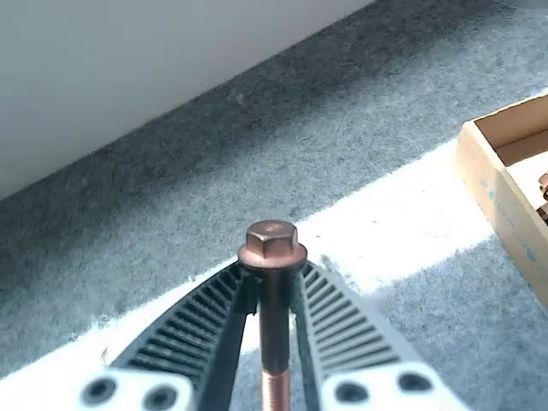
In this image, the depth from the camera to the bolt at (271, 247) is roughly 12.2 centimetres.
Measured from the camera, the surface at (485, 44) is 37.7 centimetres away.
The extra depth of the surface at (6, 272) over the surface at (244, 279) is 23.5 centimetres.
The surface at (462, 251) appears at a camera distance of 28.2 centimetres.
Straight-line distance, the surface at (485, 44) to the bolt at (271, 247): 36.9 centimetres.
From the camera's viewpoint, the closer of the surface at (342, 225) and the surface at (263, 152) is the surface at (342, 225).
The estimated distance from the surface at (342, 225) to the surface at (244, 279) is 20.3 centimetres.
